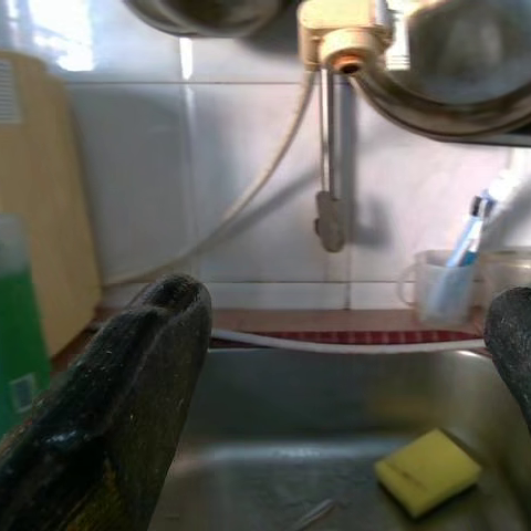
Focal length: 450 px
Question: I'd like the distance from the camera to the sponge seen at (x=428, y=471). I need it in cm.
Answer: ~48.4 cm

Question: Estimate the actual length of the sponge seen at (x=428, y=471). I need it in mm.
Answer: ~102 mm

